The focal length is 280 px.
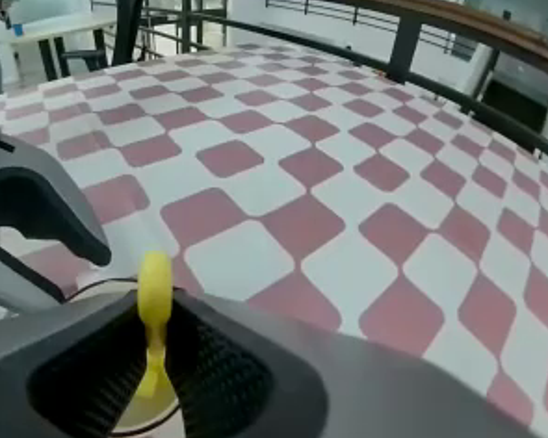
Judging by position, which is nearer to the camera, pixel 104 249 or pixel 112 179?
pixel 104 249

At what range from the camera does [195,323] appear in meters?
0.092

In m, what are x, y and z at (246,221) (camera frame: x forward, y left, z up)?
(0.308, 0.029, -0.003)

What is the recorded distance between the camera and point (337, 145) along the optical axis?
452 mm

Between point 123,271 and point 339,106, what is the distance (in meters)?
0.502

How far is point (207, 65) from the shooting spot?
62.9 centimetres

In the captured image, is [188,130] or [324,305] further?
[188,130]

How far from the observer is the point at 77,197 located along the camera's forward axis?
0.500 feet

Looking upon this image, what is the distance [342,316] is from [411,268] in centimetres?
10.4

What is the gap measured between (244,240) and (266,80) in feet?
1.493

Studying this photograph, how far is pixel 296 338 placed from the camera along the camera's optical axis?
82 mm

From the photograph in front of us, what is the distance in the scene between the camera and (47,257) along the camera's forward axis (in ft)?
0.699

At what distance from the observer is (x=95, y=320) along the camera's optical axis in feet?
0.250

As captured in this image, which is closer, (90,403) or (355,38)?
(90,403)

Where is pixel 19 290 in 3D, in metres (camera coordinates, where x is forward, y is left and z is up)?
(0.107, 0.126, -0.047)

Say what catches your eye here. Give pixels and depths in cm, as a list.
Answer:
- brush handle (155, 322): 9.7 cm

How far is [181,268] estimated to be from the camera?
25.3 cm

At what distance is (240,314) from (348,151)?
394 mm
